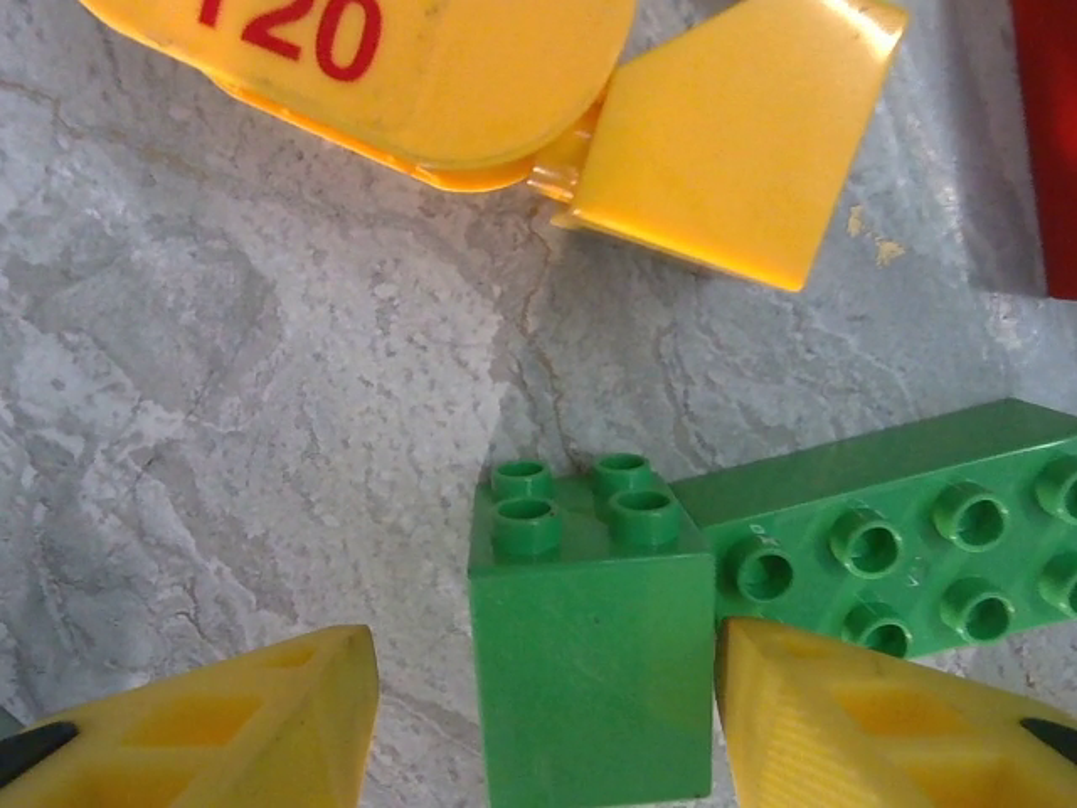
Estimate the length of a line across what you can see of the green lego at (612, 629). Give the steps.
True span ≈ 3.1 cm
Opposite edges: (474, 637), (713, 624)
Span in the image = sqrt((713 - 474)^2 + (637 - 624)^2) = 239 px
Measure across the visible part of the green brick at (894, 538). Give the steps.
True span ≈ 3.5 cm
Opposite edges: (869, 435), (924, 654)
Span in the image = sqrt((924 - 869)^2 + (654 - 435)^2) = 226 px
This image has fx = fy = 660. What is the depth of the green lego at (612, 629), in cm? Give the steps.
Distance = focal length * true span / span in the image = 660 * 3.1 / 239 = 8.6 cm
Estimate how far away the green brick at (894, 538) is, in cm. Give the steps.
Distance = focal length * true span / span in the image = 660 * 3.5 / 226 = 10.2 cm
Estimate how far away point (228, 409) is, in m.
0.106
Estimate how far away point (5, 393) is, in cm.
10.3
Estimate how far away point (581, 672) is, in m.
0.085
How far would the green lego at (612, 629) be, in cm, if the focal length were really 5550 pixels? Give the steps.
Distance = focal length * true span / span in the image = 5550 * 3.1 / 239 = 72.0 cm
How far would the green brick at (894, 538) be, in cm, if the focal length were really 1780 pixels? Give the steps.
Distance = focal length * true span / span in the image = 1780 * 3.5 / 226 = 27.6 cm
